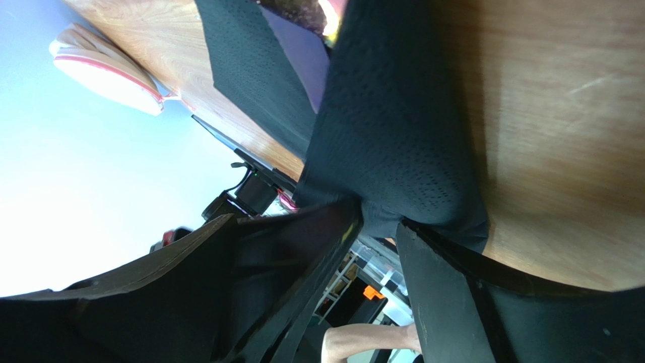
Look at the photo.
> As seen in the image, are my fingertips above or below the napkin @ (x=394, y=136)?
below
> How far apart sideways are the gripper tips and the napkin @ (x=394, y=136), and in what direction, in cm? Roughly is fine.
right: 2
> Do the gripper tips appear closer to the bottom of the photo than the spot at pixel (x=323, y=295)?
no
